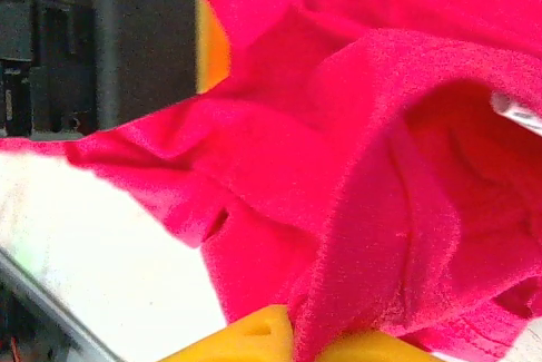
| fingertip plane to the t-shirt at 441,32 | 166 mm |
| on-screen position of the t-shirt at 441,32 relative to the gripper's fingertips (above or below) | above |
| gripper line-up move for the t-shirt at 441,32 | right: 76 mm, up: 35 mm |
